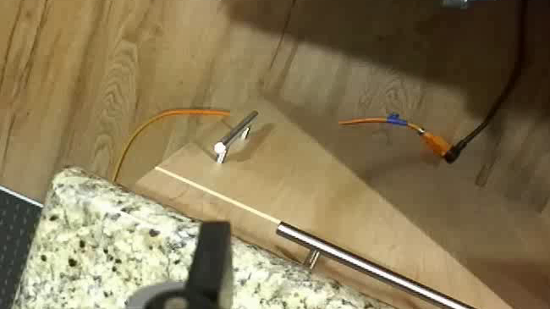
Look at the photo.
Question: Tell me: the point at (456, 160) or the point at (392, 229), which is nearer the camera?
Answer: point at (392, 229)

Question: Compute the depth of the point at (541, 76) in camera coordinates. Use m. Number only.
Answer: 1.16

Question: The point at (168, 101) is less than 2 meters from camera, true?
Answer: yes

